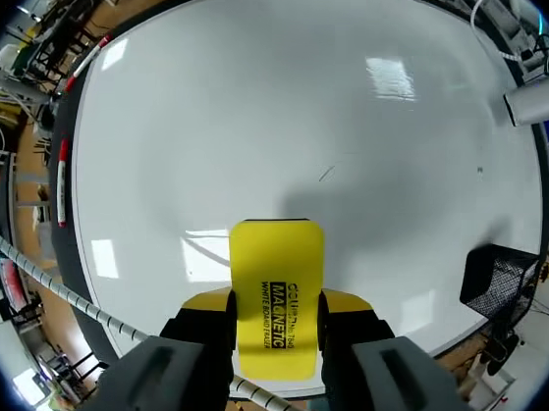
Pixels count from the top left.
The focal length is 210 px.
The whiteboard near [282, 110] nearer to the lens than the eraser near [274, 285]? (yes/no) No
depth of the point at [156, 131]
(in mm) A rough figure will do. Along the camera's viewing axis, the point at [156, 131] is 187 millimeters out.
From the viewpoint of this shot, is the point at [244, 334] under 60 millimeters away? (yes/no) No
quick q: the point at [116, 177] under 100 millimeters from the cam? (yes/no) No
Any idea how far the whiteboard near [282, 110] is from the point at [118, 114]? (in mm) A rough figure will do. The real-world distance between the whiteboard near [282, 110] and the point at [118, 114] is approximately 211 millimeters.
